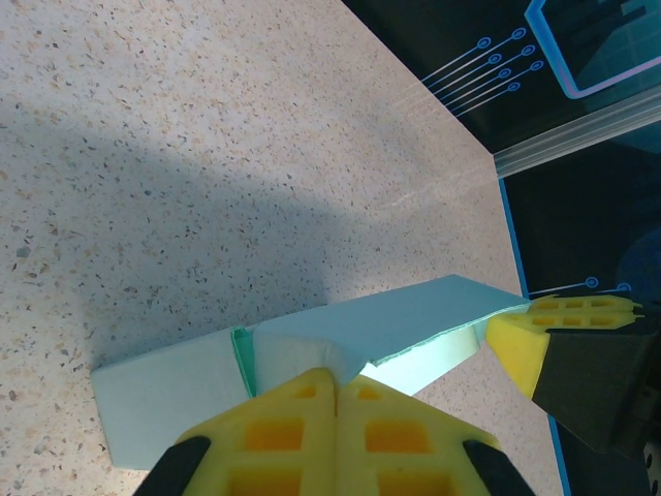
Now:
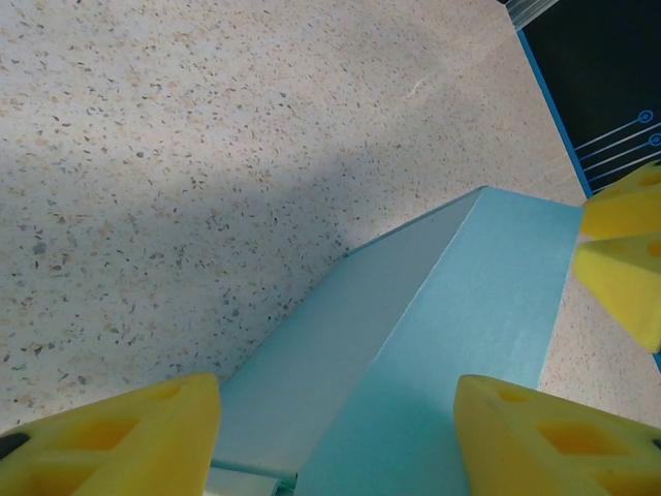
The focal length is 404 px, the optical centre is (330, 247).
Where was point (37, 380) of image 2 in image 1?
out of view
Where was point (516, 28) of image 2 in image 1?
[499, 176]
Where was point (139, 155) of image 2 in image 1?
[147, 193]
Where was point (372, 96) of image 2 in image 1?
[365, 199]
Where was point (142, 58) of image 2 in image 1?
[178, 111]
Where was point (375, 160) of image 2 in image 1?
[354, 256]
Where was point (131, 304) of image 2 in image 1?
[90, 330]
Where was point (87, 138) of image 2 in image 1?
[105, 165]
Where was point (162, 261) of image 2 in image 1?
[134, 297]
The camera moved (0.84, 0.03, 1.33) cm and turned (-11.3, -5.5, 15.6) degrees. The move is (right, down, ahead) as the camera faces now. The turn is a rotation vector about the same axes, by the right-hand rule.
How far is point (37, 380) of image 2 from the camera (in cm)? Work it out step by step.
Same point in image 1: out of view, so can't triangulate
Depth by eye: about 14.4 cm
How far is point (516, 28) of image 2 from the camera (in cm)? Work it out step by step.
Same point in image 1: (499, 176)
Lens distortion: small
With the camera's turn undone = (499, 176) rotated by (11.3, 5.5, -15.6) degrees = (520, 30)
Shift in x = 520 - 516 = 4 px, too small to triangulate
Depth by eye: about 66.0 cm
